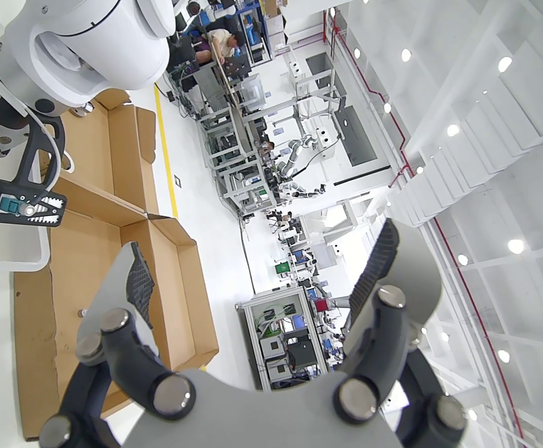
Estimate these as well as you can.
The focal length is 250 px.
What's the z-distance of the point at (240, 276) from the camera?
141 in
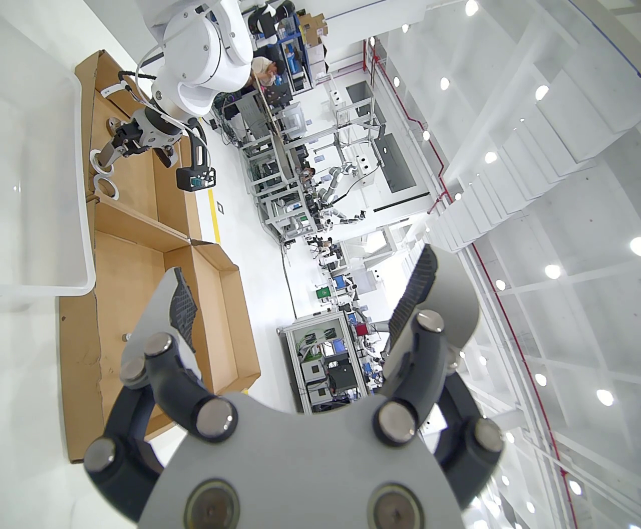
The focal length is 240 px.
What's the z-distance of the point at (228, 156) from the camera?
130 in
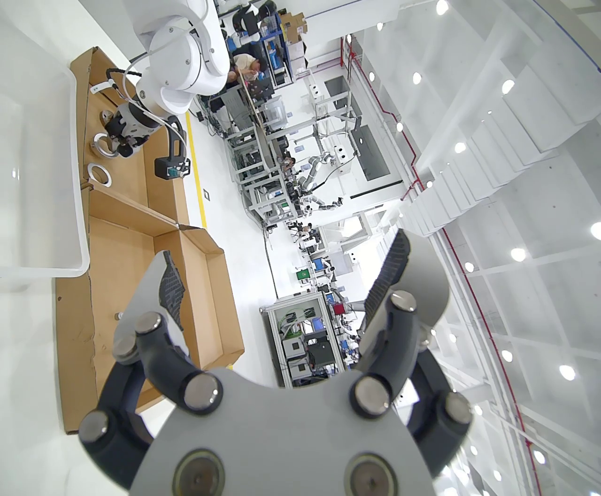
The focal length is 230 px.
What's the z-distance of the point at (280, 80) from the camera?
166 in
